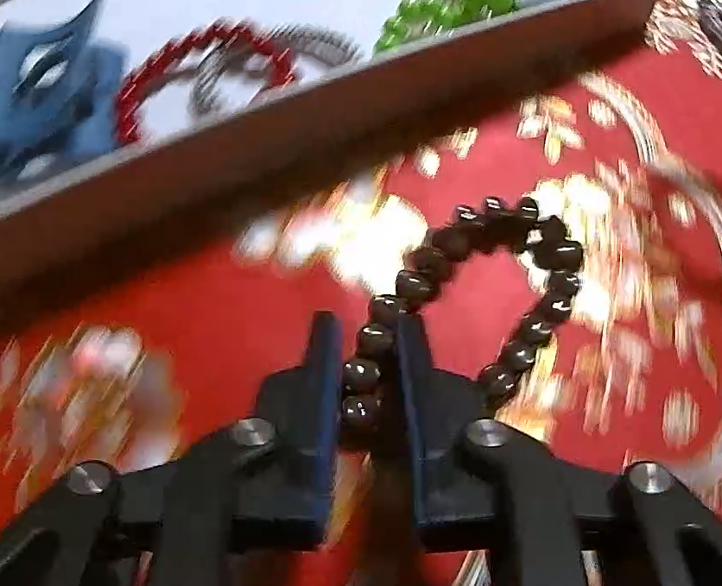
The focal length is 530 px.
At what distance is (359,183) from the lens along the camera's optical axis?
16.0 cm

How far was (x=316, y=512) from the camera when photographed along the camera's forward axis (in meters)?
0.075

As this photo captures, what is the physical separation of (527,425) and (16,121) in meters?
0.171

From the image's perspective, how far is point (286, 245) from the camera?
14.9 cm

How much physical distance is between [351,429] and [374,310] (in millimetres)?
32

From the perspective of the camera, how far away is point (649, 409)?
0.127 m

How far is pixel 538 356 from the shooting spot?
13.4 centimetres

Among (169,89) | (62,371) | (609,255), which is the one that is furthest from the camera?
(169,89)

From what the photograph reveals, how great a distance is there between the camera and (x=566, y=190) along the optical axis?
0.535 feet

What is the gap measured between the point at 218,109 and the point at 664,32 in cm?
22.6

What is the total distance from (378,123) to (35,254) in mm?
113

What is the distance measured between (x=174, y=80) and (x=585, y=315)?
0.161 metres

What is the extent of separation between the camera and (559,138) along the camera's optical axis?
17.5 cm

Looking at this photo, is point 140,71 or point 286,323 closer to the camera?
point 286,323

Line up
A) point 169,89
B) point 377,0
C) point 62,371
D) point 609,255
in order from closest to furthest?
1. point 62,371
2. point 609,255
3. point 169,89
4. point 377,0

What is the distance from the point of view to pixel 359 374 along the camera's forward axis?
0.125 meters

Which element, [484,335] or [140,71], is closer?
[484,335]

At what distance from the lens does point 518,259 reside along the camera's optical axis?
14.9 cm

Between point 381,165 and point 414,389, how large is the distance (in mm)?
89

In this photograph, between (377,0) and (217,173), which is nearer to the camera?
(217,173)

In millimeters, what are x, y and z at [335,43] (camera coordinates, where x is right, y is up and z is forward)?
(-10, 91, 180)

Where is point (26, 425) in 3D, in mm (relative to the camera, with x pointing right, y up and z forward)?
(-87, -38, 118)

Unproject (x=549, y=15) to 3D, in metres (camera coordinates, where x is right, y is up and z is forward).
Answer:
(0.069, 0.097, 0.163)
